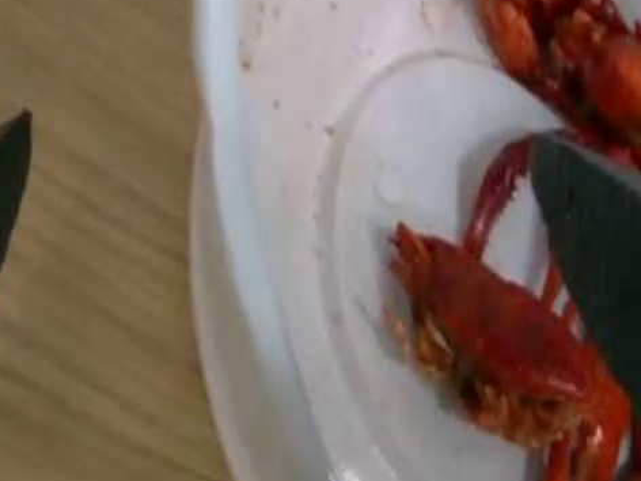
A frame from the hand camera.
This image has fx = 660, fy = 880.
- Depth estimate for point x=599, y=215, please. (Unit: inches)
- 4.5 in
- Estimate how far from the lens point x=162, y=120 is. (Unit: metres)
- 0.193 m
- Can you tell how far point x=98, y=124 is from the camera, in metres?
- 0.185 m
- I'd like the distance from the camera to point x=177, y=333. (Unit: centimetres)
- 18.1 cm
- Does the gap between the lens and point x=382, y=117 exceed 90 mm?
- Yes
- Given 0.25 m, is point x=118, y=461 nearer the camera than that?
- Yes
